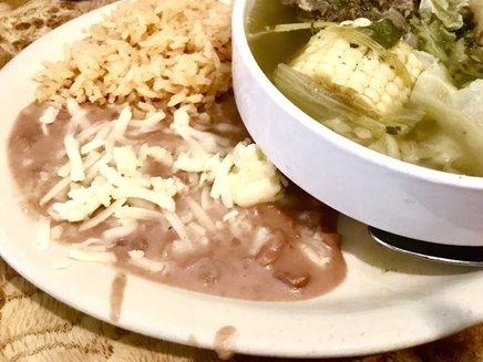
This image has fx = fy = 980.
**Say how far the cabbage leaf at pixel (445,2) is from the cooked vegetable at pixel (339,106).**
3.7 in

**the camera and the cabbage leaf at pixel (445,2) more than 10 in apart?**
yes

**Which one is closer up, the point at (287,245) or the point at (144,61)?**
the point at (287,245)

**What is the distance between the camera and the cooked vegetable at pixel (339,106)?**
17.4 in

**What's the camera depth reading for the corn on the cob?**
17.6 in

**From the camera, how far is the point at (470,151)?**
17.2 in

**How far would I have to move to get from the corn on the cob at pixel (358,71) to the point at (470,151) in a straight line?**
2.4 in

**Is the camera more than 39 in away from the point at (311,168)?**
no

